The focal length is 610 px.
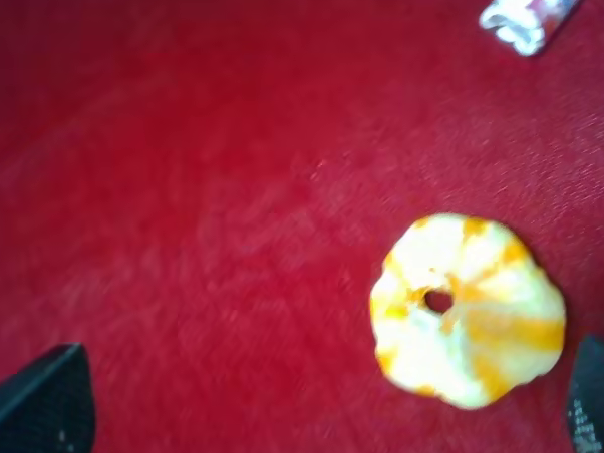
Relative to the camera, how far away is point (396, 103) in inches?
15.35

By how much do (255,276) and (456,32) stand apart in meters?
0.201

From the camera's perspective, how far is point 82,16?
41.2cm

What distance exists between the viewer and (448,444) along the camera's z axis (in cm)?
37.7

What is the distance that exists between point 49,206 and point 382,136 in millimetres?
223

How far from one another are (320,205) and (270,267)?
2.00 inches

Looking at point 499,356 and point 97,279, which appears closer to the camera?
point 499,356

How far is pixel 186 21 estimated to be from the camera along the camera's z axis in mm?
405

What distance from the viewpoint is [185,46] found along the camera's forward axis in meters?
0.404

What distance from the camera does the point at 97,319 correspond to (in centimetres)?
39.9

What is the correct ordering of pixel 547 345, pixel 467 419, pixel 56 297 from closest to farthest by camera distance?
1. pixel 547 345
2. pixel 467 419
3. pixel 56 297

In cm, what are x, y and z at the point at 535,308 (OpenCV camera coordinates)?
(12.5, 4.4, 33.0)

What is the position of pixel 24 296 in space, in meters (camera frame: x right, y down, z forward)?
(-0.182, 0.046, 0.404)

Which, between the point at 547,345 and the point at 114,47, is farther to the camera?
the point at 114,47

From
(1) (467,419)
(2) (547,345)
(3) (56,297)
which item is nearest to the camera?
(2) (547,345)

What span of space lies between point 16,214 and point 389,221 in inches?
9.66

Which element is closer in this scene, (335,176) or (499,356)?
(499,356)

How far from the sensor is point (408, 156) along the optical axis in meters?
0.388

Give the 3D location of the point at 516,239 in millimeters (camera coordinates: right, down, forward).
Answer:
(123, 7, 352)

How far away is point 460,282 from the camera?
349 millimetres

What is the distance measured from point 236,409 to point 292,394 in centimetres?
3.7

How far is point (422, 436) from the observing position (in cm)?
37.9

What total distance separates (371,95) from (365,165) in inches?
1.79
